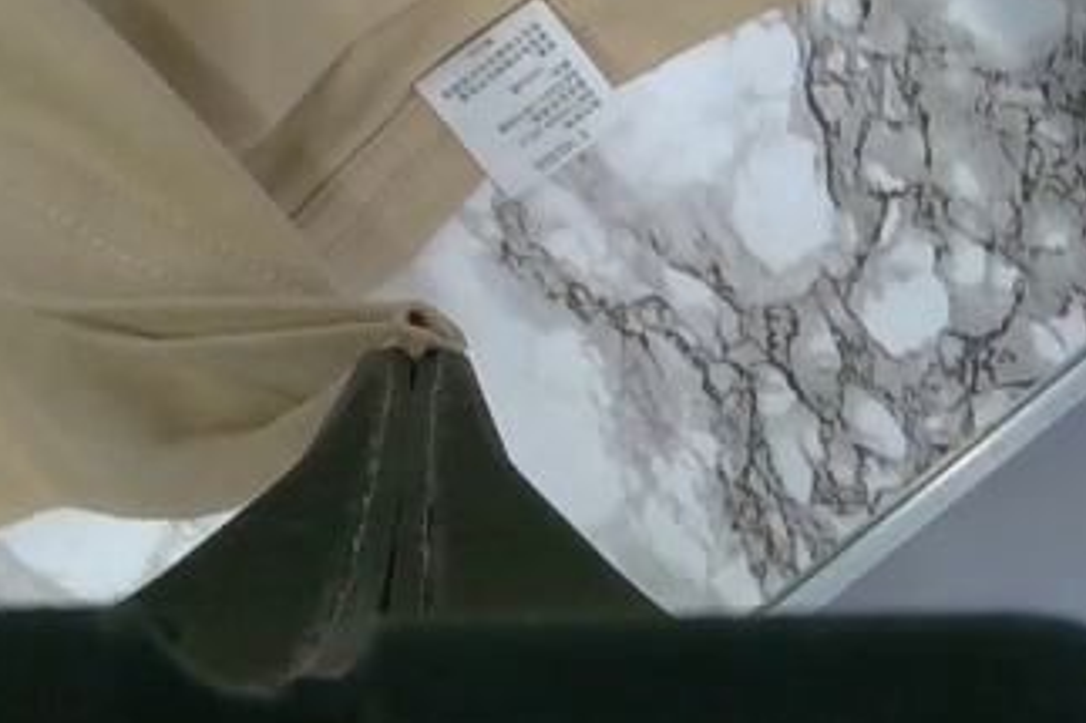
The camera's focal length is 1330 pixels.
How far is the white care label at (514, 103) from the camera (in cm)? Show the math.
Real span ≈ 3.1 cm
Edge pixels: (461, 144), (585, 51)
Apparent span = sqrt((585 - 461)^2 + (144 - 51)^2) = 155 px
Distance from the camera = focal length * real span / apparent span = 1330 * 3.1 / 155 = 26.6 cm
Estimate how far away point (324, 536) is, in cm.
9.4
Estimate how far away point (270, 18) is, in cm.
25.1
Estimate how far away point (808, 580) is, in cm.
34.6
